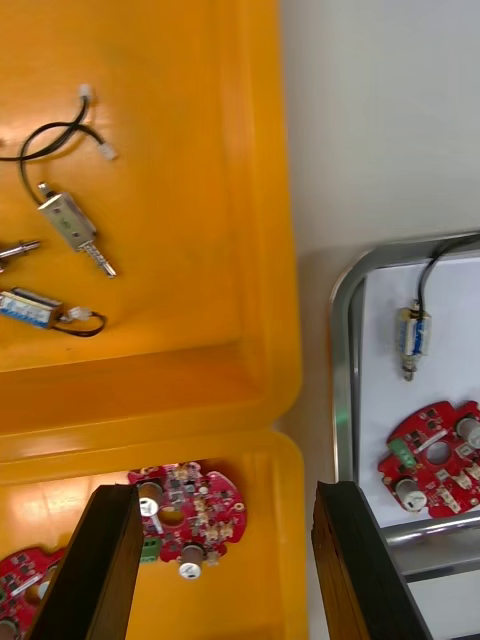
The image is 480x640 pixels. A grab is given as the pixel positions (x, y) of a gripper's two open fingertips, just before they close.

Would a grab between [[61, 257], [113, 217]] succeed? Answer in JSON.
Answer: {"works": true}

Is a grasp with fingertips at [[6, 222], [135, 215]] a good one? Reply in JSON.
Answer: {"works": true}

